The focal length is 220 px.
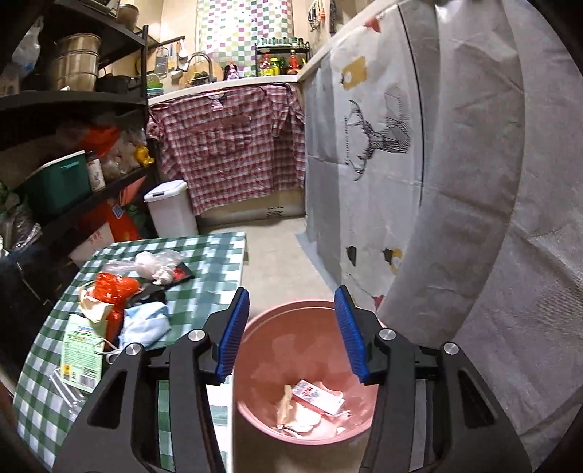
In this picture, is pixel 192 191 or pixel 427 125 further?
pixel 192 191

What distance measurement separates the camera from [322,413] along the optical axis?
0.39m

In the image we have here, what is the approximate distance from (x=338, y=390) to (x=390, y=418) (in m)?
0.51

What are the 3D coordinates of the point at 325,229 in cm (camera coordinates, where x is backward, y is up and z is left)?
(-82.2, 3.3, -12.7)

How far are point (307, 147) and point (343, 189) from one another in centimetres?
51.9

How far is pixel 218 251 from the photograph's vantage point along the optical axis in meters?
0.48

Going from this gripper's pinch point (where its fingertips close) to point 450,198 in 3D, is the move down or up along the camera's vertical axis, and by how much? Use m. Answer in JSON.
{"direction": "up", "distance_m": 0.082}

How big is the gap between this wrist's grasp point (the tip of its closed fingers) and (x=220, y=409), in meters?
0.18

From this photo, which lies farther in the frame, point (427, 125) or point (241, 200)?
point (241, 200)

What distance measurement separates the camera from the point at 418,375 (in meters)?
0.06

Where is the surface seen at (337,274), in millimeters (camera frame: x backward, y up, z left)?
(-760, -124, -160)

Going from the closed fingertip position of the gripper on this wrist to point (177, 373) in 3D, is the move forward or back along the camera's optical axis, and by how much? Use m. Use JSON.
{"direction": "back", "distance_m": 0.075}

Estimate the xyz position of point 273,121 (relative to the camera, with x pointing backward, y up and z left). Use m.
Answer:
(-1.000, 0.580, 0.088)

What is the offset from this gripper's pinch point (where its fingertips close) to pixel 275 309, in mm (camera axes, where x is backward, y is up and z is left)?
(-241, -84, 28)

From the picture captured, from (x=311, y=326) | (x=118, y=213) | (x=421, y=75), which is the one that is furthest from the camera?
(x=118, y=213)

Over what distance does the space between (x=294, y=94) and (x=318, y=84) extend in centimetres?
40.0

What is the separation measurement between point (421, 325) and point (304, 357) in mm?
262

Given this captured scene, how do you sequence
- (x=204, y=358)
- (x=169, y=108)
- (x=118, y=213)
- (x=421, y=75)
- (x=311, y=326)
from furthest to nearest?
(x=169, y=108), (x=118, y=213), (x=311, y=326), (x=421, y=75), (x=204, y=358)

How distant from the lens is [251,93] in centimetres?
94.6

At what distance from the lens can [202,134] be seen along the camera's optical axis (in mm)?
993

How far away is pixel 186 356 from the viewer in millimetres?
62

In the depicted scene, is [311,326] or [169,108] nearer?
[311,326]

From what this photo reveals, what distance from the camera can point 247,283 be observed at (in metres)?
0.88

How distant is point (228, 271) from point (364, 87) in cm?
45.4

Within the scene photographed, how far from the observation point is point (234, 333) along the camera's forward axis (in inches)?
3.34

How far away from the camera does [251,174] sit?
44.48 inches

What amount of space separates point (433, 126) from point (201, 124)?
106.9 centimetres
